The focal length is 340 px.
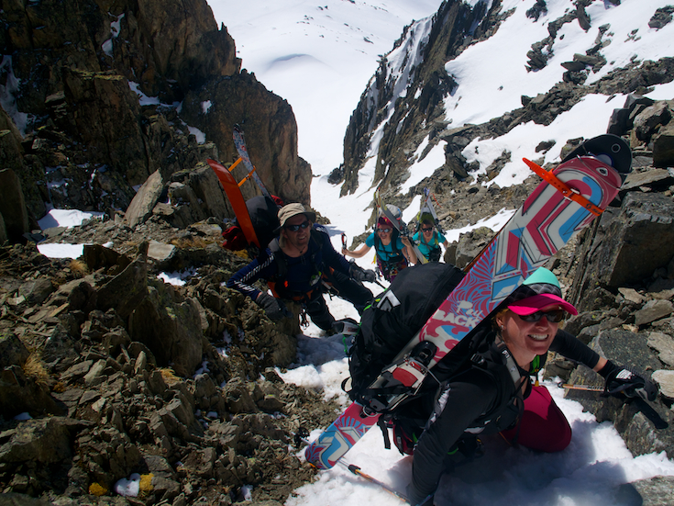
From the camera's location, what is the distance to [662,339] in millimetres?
3461

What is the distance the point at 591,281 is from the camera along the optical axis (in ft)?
16.5

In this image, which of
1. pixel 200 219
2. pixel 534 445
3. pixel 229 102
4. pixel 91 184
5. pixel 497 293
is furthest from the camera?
pixel 229 102

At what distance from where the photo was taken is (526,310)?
2.38m

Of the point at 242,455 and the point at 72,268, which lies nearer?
the point at 242,455

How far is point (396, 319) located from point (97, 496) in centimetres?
228

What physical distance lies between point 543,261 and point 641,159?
775 centimetres

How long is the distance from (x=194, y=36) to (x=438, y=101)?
90.5 feet

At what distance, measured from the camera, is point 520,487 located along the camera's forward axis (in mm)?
2850

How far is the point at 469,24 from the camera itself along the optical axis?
47.4 meters

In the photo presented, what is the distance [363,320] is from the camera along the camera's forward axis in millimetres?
3014

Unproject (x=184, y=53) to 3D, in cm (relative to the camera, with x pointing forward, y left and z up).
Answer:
(2655, 1180, 1542)

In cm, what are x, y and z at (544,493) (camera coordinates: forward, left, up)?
(269, -163, -188)

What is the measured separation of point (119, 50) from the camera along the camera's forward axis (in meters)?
22.6

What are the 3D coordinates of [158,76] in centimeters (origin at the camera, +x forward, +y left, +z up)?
(2508, 1309, 1289)

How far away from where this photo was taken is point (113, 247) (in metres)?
7.73

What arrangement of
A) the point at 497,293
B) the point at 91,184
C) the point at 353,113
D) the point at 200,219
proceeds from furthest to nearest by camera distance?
the point at 353,113
the point at 91,184
the point at 200,219
the point at 497,293

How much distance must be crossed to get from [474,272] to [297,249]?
3.38 meters

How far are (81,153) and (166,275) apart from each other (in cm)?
1612

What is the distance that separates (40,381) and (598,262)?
6566mm

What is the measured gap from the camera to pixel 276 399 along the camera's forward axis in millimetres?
4160

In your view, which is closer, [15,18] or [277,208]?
[277,208]

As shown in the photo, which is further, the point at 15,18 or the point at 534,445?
the point at 15,18
